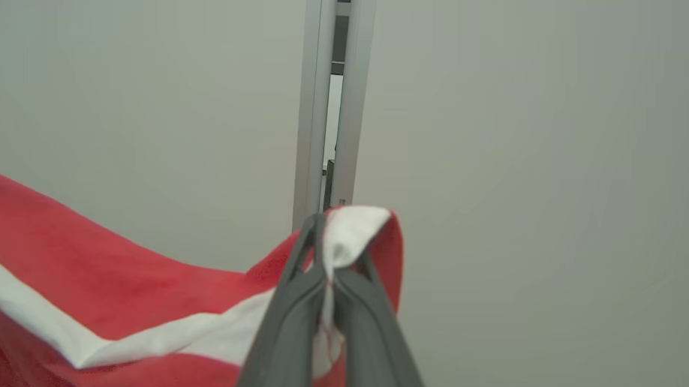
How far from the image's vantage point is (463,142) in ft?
1.581

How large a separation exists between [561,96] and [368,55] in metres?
0.239

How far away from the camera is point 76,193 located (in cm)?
60.5

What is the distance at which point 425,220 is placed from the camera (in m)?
0.508

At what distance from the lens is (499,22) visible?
0.452m

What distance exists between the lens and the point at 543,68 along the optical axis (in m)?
0.450

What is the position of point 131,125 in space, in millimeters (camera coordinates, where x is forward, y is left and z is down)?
(563, 329, -105)

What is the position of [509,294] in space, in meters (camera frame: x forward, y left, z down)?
(0.500, -0.231, 0.141)

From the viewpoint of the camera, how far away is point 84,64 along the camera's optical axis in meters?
0.560

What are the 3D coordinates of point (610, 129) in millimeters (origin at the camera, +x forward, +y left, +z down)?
(445, -317, -76)

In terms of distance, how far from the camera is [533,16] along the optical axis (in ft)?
1.455

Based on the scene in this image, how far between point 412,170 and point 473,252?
14.2 cm

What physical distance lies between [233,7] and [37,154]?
433 millimetres

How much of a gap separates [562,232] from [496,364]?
0.217m

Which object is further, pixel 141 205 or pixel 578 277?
pixel 141 205

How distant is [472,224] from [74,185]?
0.644 meters

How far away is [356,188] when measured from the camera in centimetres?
52.0

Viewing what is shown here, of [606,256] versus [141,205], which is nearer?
[606,256]

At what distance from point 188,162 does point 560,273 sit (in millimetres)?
555

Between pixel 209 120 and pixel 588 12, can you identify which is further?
pixel 209 120

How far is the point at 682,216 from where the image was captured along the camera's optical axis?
0.443 m
